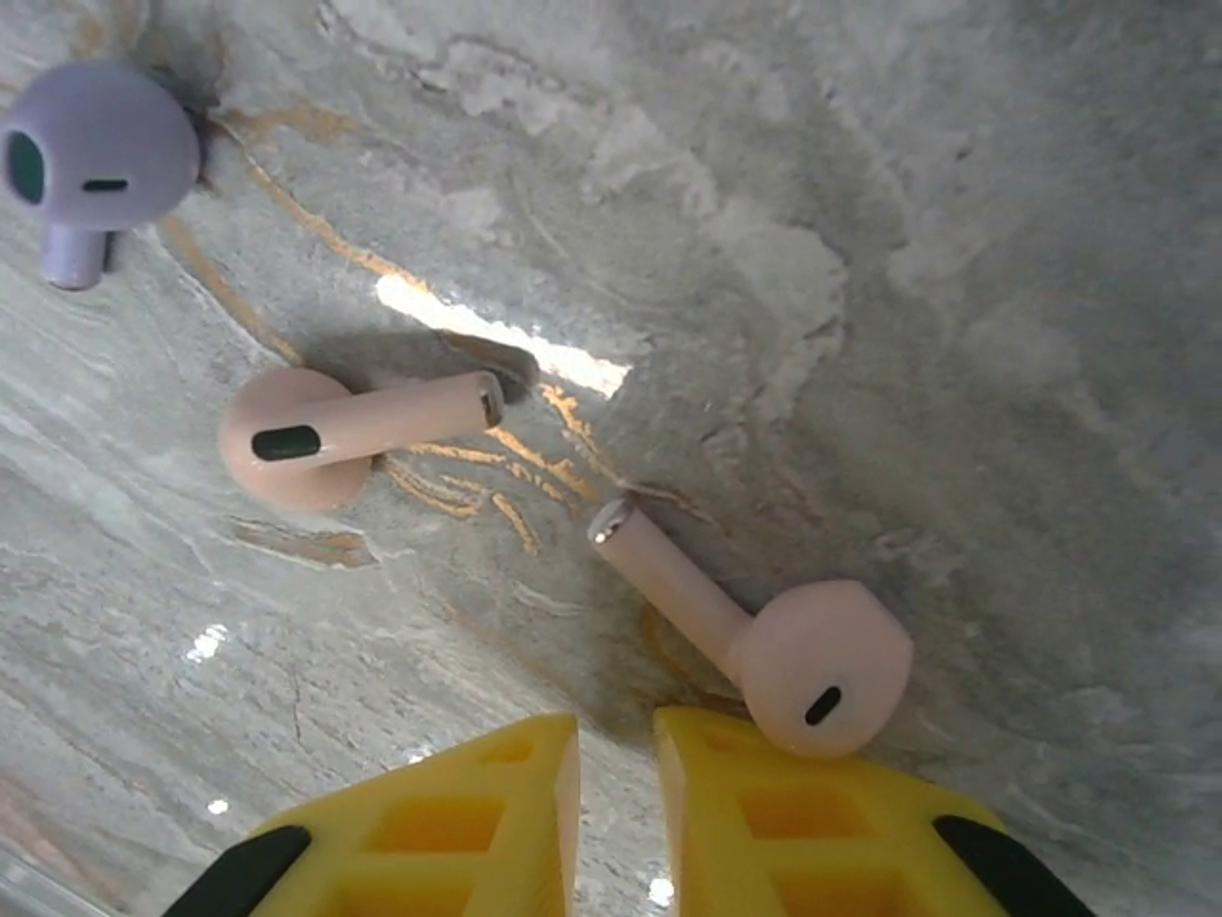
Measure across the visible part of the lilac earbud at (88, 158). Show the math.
Physical span ≈ 1.6 cm
Endpoints: (36, 209), (162, 86)
Apparent span = sqrt((162 - 36)^2 + (209 - 86)^2) = 176 px
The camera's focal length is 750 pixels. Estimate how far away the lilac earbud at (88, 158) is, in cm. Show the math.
Distance from the camera = focal length * physical span / apparent span = 750 * 1.6 / 176 = 6.8 cm
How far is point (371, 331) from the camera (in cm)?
7.8
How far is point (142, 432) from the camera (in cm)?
10.2
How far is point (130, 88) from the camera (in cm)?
6.7
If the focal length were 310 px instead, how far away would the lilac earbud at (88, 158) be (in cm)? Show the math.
Distance from the camera = focal length * physical span / apparent span = 310 * 1.6 / 176 = 2.8 cm
